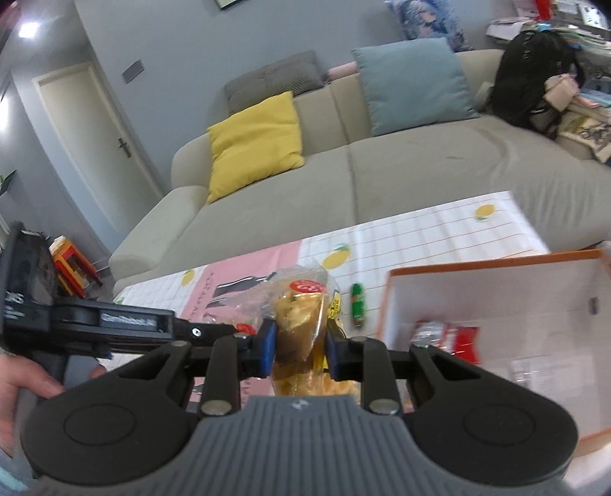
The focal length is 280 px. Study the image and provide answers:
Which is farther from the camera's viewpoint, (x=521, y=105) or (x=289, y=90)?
(x=289, y=90)

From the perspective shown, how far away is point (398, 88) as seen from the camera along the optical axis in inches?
36.84

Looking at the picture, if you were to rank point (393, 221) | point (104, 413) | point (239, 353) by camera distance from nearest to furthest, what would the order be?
point (104, 413)
point (239, 353)
point (393, 221)

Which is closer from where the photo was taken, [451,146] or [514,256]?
[514,256]

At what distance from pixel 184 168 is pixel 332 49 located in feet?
3.283

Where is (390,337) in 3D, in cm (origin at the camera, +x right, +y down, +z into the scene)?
(10.3, 9.4, 31.2)

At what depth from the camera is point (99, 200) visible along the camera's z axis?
2.180m

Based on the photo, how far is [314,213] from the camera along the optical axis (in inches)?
30.32

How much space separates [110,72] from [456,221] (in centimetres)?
204.6

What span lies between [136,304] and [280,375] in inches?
32.80

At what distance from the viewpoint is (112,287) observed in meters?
2.153

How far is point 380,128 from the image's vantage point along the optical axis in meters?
1.031

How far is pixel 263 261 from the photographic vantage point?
26.78 inches

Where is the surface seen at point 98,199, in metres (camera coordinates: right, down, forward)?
(-1.918, -0.543, 2.175)

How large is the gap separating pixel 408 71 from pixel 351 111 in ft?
1.057

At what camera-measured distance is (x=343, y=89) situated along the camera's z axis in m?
1.117

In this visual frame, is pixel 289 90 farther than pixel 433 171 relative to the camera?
Yes

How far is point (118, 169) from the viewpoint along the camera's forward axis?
8.040 feet

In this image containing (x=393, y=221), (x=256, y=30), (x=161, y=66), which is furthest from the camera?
(x=161, y=66)

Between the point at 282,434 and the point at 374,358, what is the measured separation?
41 mm

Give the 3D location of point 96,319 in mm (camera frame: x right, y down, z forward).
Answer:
(-106, 33, 118)

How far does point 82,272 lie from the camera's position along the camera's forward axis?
2318mm

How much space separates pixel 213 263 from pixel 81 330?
678 millimetres
